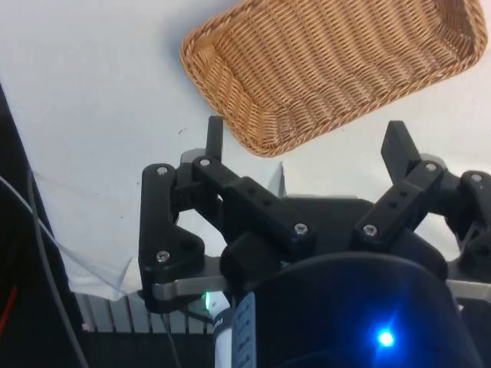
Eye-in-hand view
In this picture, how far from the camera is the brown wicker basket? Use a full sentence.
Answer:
The brown wicker basket is at a depth of 58.1 centimeters.
